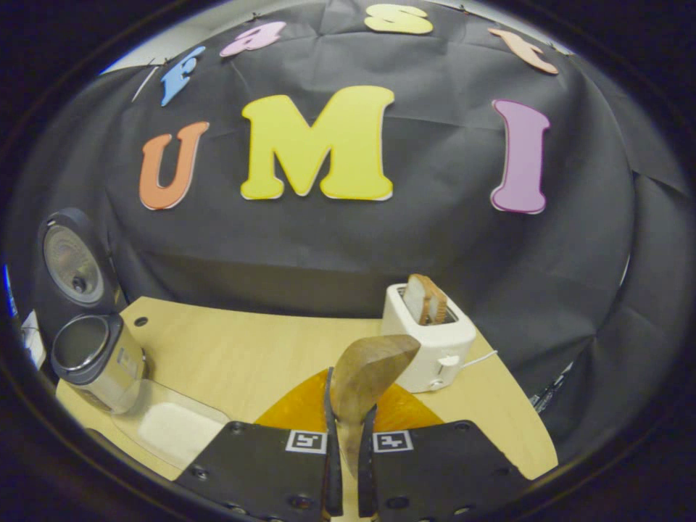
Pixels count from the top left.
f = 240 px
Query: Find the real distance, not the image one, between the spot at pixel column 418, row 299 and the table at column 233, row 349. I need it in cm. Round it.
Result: 44 centimeters
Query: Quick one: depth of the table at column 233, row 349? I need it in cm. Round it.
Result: 48 centimeters
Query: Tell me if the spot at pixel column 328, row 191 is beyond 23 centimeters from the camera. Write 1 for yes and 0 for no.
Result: 1
